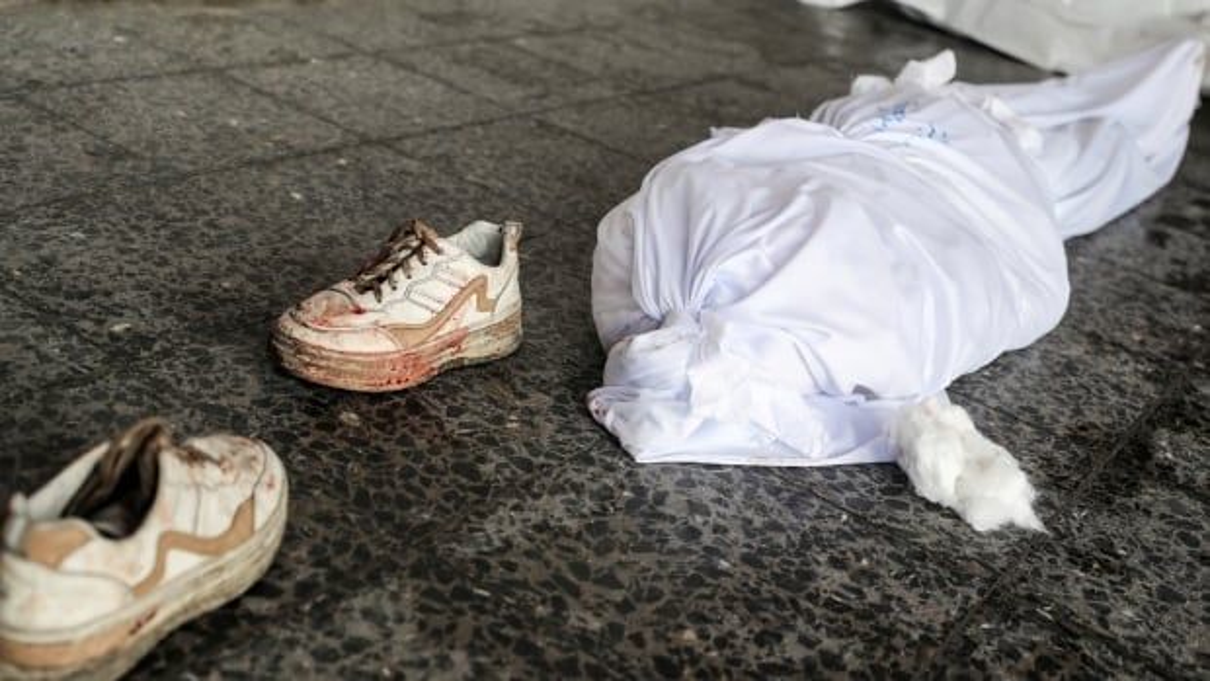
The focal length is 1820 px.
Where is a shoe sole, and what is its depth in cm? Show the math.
Pixel: (397, 361)
Edges: (285, 367), (520, 346)
Apparent span = √((520 − 285)² + (367 − 346)²) = 236 px
Actual span ≈ 22.0 cm
Depth = focal length × actual span ÷ apparent span = 1820 × 22.0 ÷ 236 = 169.7 cm
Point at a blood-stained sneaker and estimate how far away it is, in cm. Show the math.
Pixel: (410, 311)
Edges: (282, 361), (518, 268)
Apparent span = √((518 − 282)² + (361 − 268)²) = 254 px
Actual span ≈ 24.0 cm
Depth = focal length × actual span ÷ apparent span = 1820 × 24.0 ÷ 254 = 172.0 cm
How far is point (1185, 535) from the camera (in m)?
1.742
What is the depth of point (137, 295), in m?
1.824
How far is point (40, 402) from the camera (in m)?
1.607
